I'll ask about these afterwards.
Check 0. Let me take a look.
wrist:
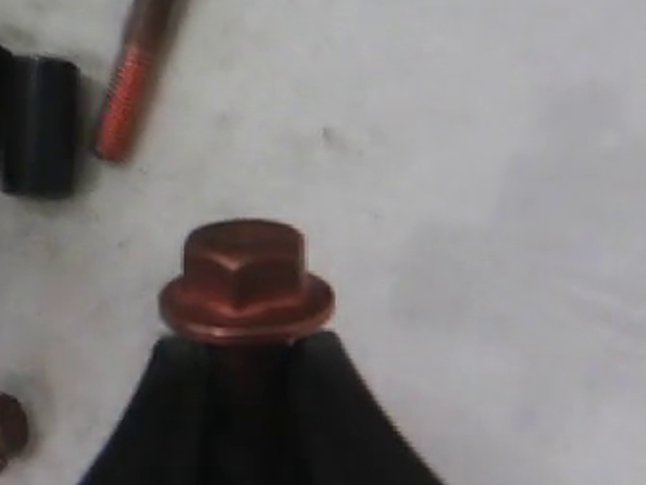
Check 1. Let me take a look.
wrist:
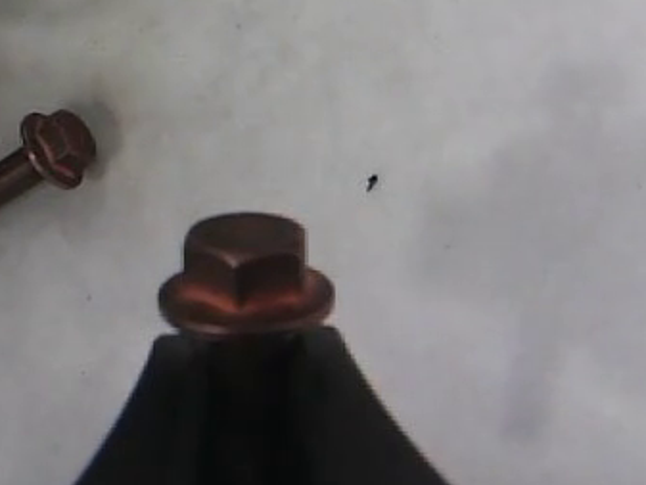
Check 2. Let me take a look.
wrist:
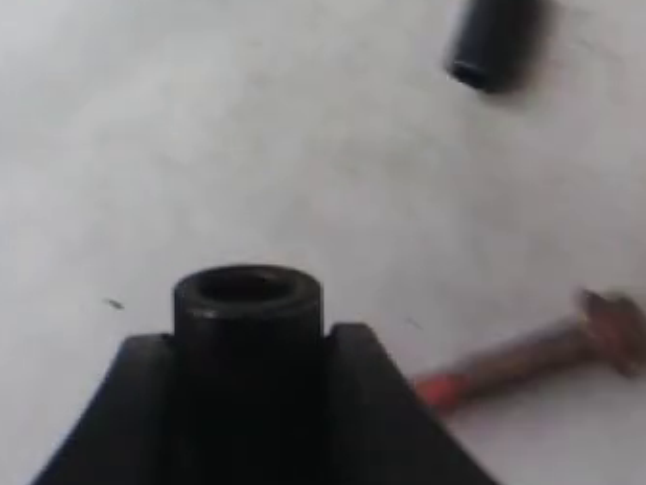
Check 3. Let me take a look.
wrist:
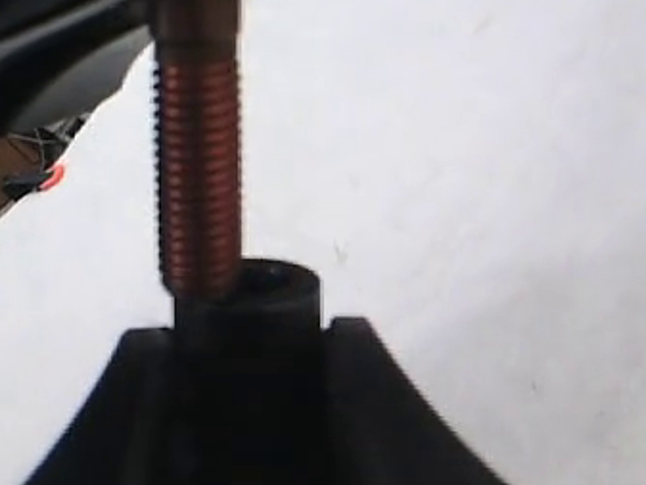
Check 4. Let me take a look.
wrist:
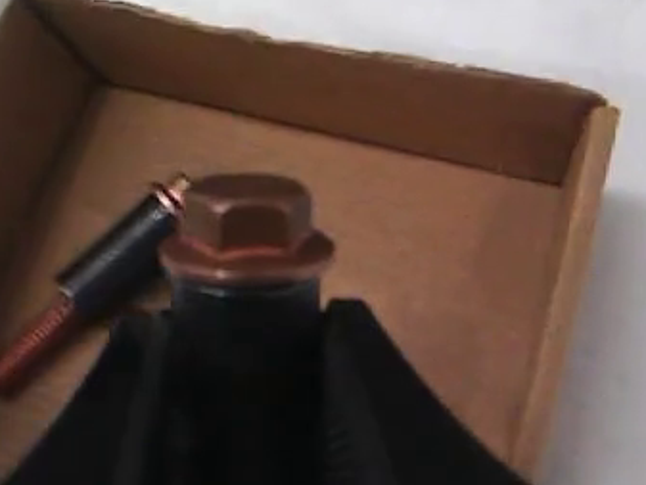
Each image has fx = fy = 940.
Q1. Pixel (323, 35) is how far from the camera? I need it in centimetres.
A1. Around 25.6 centimeters.

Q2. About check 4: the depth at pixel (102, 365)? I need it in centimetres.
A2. I'd estimate 10.7 centimeters.

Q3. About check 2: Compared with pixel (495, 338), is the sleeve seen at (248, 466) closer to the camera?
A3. Yes

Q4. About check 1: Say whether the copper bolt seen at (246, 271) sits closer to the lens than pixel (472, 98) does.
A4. Yes

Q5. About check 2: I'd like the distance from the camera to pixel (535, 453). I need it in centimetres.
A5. About 25.5 centimeters.

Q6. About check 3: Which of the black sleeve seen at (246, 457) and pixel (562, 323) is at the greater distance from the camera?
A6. Pixel (562, 323) is the more distant one.

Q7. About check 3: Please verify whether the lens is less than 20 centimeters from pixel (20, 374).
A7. No

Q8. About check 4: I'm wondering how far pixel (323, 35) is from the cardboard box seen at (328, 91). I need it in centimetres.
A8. That's roughly 3.8 centimeters.

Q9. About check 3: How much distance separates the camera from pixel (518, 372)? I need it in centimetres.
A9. 36.6 centimeters.

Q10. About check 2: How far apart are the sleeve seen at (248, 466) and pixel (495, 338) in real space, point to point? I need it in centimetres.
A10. It comes to 17.1 centimeters.

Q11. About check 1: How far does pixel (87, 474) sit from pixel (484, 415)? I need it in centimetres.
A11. Around 13.9 centimeters, point to point.

